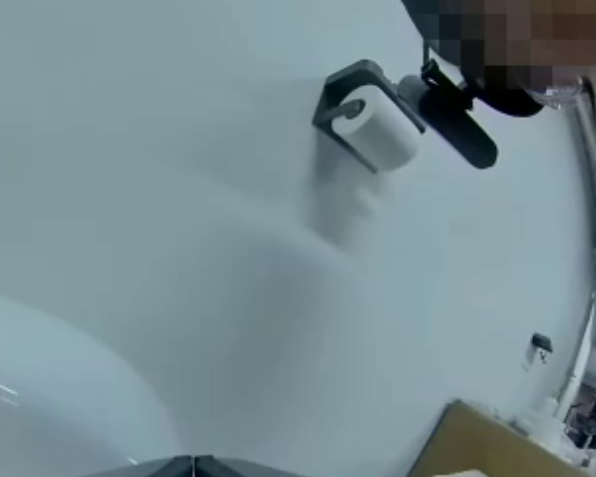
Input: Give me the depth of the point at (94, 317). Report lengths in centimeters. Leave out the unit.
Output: 32.2
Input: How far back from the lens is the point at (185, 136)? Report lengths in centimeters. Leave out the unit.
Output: 39.7
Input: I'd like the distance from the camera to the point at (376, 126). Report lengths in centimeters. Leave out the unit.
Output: 45.5
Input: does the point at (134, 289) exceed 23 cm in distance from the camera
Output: Yes
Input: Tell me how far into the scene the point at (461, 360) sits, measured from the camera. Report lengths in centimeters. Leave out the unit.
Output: 94.7
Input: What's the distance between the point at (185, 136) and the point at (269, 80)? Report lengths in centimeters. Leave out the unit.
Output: 17.1
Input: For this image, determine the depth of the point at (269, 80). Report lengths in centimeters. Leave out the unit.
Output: 47.5
